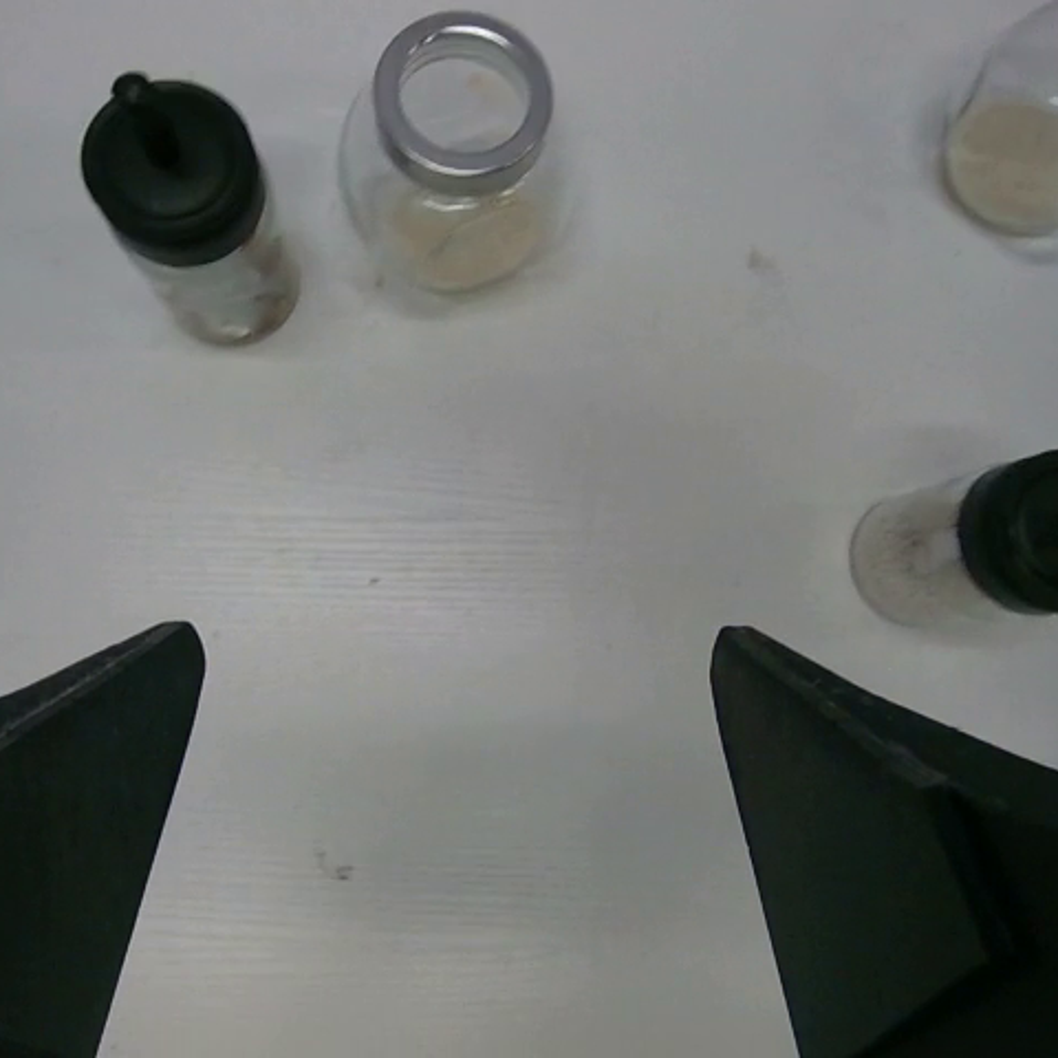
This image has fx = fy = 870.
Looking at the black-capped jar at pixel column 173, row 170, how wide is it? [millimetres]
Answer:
58 mm
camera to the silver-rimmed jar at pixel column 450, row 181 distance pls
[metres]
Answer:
0.328 m
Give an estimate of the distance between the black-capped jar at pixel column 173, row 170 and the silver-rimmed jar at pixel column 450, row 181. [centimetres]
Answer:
10.1 cm
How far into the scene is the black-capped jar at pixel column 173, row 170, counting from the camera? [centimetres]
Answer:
30.3 cm
